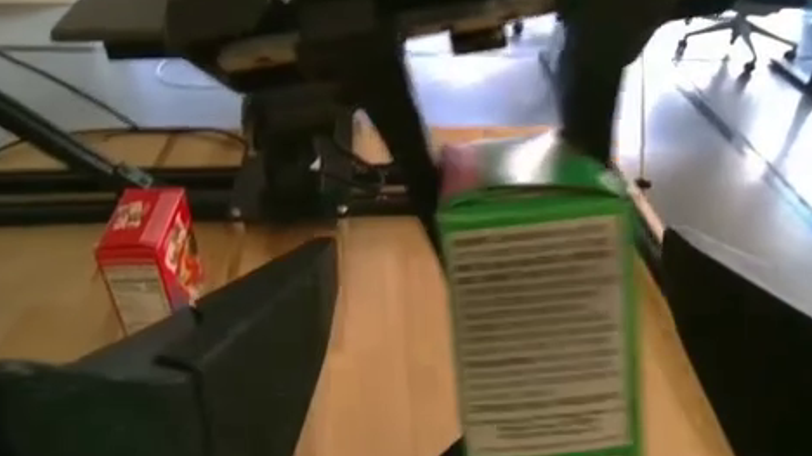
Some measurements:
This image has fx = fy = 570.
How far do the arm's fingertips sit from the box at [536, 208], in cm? 2.2 cm
